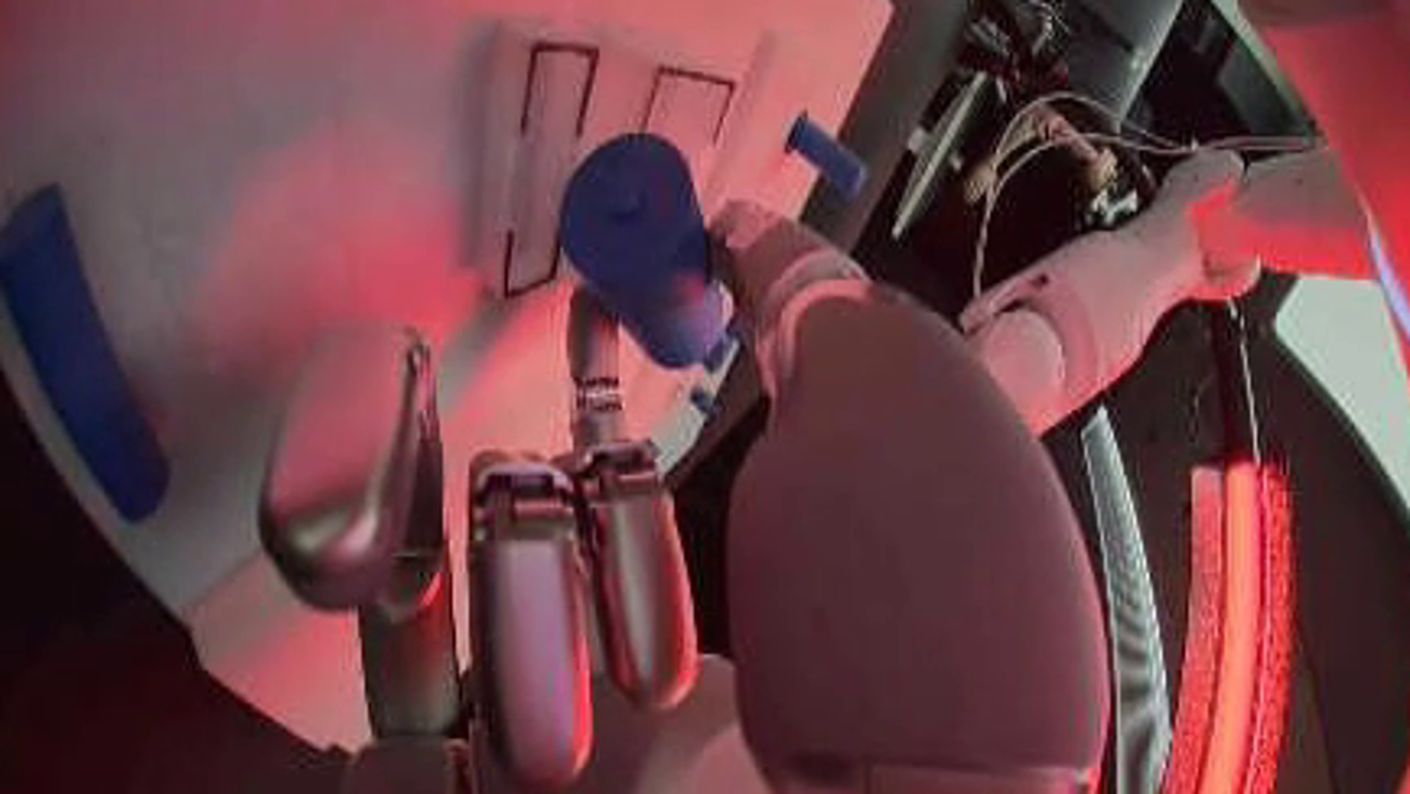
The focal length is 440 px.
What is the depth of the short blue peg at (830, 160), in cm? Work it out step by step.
Real size ≈ 4.3 cm
Edge pixels: (793, 126), (861, 187)
Size in pixels = sqrt((861 - 793)^2 + (187 - 126)^2) = 91 px
Distance = focal length * real size / size in pixels = 440 * 4.3 / 91 = 20.8 cm
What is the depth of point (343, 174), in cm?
6.6
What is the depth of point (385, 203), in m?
0.078
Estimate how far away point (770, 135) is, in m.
0.201
